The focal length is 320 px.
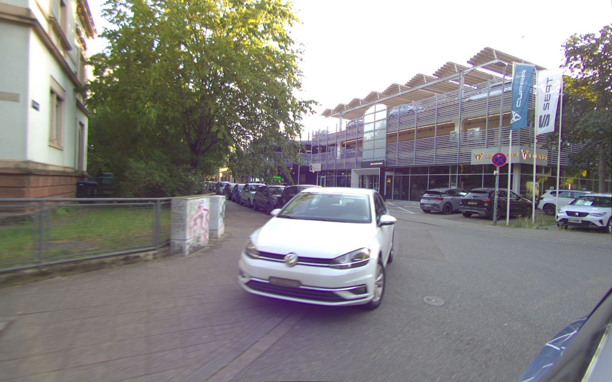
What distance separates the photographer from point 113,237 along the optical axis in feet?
20.4

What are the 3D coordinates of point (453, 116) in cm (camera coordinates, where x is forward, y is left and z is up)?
(2397, -1150, 517)

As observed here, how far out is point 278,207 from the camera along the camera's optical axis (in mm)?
5133

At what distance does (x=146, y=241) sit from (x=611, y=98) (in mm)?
21623

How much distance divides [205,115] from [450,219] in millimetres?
13258

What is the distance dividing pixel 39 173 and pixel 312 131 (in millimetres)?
36934

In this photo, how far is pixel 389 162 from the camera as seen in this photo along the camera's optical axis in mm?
31118

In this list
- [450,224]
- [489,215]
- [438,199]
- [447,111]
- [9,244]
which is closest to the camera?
[9,244]

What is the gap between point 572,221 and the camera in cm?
1297

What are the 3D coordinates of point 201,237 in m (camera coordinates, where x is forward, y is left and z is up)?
(6.75, 2.13, -1.04)

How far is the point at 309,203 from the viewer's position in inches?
269

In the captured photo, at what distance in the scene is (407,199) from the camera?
2884 cm

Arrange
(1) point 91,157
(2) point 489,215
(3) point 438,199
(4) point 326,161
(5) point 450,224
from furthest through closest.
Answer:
(4) point 326,161
(1) point 91,157
(3) point 438,199
(2) point 489,215
(5) point 450,224

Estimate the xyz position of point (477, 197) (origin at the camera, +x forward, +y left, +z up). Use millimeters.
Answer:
(16420, -9107, -500)

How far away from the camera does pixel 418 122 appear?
28.6 m

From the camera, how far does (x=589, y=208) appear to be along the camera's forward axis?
41.2 ft

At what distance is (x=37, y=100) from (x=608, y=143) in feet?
77.0

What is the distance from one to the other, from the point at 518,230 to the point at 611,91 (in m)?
9.79

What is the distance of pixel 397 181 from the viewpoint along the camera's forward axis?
99.9 feet

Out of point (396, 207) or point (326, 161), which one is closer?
point (396, 207)

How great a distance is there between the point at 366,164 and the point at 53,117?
2627cm

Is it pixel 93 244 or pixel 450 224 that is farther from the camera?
pixel 450 224

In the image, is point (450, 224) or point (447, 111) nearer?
point (450, 224)
